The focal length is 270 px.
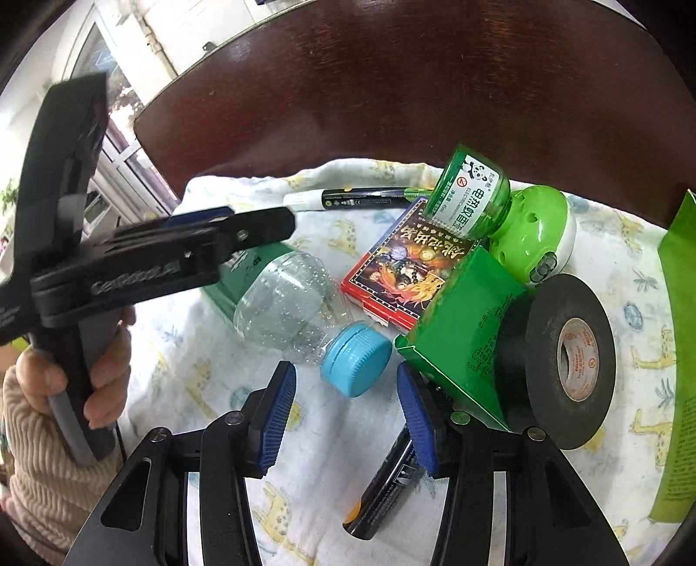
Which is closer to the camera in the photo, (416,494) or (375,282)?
(416,494)

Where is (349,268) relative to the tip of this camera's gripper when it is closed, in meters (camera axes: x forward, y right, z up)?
(0.040, 0.001, 0.055)

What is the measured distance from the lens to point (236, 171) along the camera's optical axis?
247 mm

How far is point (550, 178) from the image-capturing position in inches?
5.03

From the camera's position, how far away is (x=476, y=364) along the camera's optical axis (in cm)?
8.7

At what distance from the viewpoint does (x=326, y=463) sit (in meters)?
0.110

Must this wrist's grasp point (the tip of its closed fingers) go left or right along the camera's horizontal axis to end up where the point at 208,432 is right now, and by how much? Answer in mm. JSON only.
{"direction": "left", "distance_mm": 42}

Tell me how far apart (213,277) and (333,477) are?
101 millimetres

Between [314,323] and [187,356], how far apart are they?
12.6cm

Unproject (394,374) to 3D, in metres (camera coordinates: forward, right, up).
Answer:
(0.126, 0.024, -0.038)

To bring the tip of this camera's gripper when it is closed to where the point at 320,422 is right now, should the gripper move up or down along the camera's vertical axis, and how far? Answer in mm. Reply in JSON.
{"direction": "down", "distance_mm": 25}

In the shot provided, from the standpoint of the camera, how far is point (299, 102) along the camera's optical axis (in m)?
0.158

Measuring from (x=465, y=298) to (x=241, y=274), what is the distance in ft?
0.318

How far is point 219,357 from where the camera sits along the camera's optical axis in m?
0.163

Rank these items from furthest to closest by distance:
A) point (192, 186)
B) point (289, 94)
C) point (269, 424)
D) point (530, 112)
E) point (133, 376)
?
point (192, 186) > point (133, 376) > point (289, 94) > point (530, 112) > point (269, 424)

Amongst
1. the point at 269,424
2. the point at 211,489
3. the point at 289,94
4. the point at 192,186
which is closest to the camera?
the point at 211,489

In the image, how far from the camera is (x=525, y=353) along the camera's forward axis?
73mm

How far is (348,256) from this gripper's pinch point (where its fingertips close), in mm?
77

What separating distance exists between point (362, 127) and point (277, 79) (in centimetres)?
7.5

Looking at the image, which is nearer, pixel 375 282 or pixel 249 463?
pixel 249 463

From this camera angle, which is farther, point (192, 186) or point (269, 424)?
point (192, 186)

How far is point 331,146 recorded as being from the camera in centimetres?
18.6

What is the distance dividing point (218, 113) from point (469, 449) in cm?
28.8

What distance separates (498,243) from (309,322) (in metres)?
0.094

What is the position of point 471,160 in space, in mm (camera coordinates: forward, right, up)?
(93, 53, 57)

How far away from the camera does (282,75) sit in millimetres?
140

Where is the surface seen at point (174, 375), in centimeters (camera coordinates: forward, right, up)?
(16.4, -12.7, -5.8)
